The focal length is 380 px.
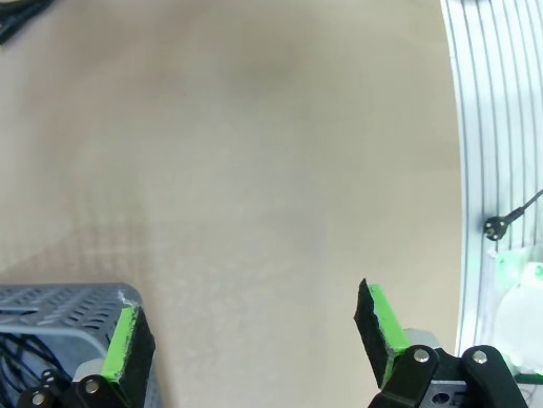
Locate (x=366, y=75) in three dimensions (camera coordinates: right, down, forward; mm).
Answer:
(85, -116, 323)

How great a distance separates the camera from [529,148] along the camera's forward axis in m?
0.51

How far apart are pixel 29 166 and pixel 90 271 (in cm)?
11.2

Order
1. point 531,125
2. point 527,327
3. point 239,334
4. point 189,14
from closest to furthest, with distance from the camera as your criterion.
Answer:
point 189,14
point 239,334
point 527,327
point 531,125

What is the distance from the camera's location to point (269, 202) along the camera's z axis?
326 millimetres

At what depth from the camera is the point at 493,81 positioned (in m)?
0.49

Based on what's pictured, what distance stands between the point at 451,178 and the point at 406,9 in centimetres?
17.0

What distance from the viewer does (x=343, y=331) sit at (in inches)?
13.69

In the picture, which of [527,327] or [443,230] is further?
[527,327]

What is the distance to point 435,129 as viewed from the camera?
33.7 centimetres

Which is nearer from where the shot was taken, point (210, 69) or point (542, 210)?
point (210, 69)

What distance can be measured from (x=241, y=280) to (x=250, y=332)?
52mm

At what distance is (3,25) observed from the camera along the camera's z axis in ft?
0.86

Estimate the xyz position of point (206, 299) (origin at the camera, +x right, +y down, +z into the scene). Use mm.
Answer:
(-58, 85, 329)

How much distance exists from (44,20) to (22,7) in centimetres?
2.8

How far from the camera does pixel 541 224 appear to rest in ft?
1.71

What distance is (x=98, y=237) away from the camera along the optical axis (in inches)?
12.28
